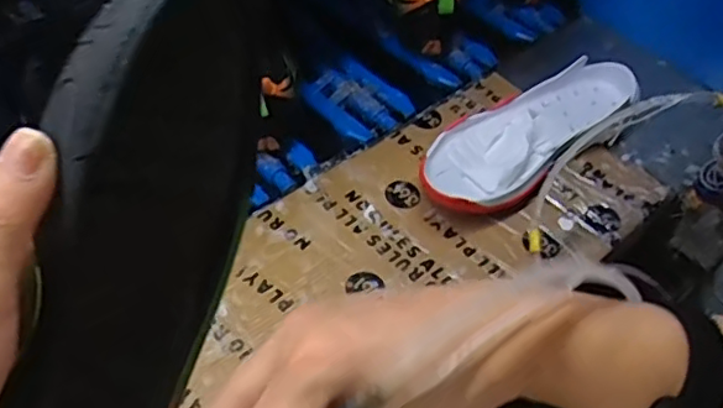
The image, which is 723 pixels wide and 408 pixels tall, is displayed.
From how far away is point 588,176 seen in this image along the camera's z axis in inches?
26.54

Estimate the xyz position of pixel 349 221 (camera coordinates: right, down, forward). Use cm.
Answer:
(-1.1, 1.6, 62.6)

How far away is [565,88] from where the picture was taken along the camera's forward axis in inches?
27.64

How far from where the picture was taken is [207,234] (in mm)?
322

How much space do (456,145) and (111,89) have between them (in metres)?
0.454

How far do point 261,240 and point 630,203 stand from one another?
1.120 ft

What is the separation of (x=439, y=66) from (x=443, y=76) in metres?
0.018

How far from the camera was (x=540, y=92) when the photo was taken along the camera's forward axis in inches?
27.42

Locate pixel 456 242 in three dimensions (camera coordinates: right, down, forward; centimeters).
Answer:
(8.4, 3.4, 61.9)

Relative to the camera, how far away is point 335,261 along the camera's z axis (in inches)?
23.65

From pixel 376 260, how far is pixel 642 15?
2.123ft

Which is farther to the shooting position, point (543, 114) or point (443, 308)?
point (543, 114)

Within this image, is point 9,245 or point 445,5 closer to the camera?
point 9,245

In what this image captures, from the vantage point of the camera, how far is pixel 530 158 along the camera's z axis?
66.0cm

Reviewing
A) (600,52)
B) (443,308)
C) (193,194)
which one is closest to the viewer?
(443,308)

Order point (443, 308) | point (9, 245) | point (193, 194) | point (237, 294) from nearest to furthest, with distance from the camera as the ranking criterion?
1. point (9, 245)
2. point (443, 308)
3. point (193, 194)
4. point (237, 294)

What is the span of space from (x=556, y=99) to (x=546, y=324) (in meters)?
0.460

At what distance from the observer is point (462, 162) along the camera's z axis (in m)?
0.649

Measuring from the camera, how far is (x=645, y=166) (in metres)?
0.683

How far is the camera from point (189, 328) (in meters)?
0.330

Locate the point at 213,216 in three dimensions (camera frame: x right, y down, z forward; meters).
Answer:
(-0.067, 0.006, 0.321)

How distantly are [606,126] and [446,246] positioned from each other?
0.165m
